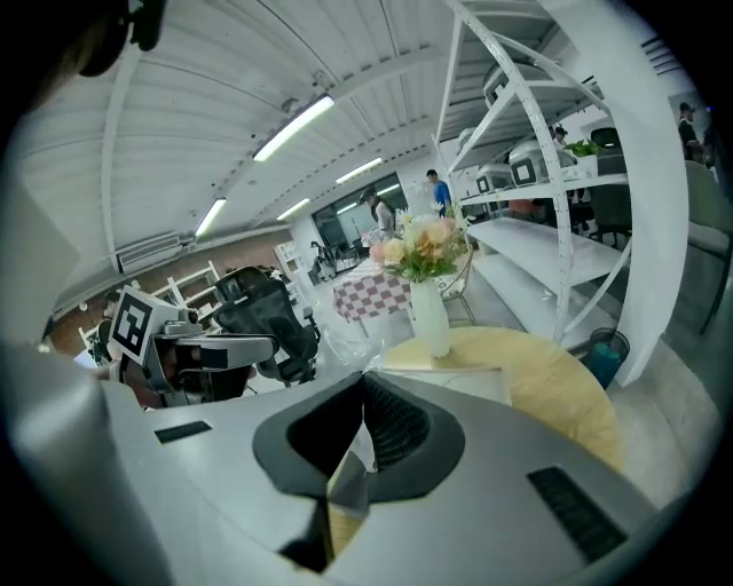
point [338, 200] z distance from camera ... 4.76 m.
range delta point [223, 256] minus point [296, 159] ... 1.19 m.
farther target (point [503, 283], point [387, 268]) ... Point [503, 283].
measured depth of point [265, 167] ... 2.45 m.
est. distance point [329, 242] to point [265, 167] ... 2.90 m.
sensor-to-point [329, 242] distance ... 5.18 m.
point [338, 200]–point [296, 159] distance ... 2.14 m.
